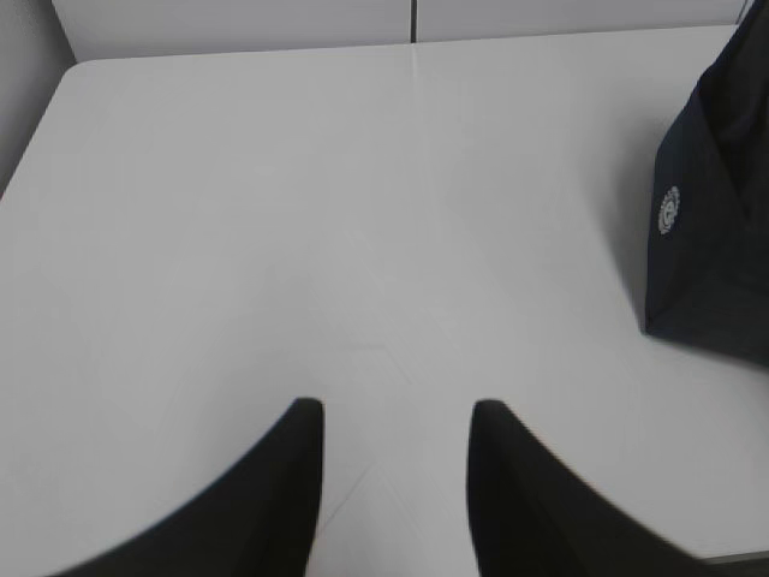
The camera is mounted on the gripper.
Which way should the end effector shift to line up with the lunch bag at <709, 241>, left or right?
right

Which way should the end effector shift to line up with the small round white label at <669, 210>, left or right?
right

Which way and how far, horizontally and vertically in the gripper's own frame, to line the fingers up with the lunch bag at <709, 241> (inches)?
right 7.5 in / down 1.4 in

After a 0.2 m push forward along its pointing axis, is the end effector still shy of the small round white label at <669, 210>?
yes

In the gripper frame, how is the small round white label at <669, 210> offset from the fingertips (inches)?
right 7.7 in / down 1.4 in / forward 12.1 in

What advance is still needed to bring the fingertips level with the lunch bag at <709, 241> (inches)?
~9.5 in

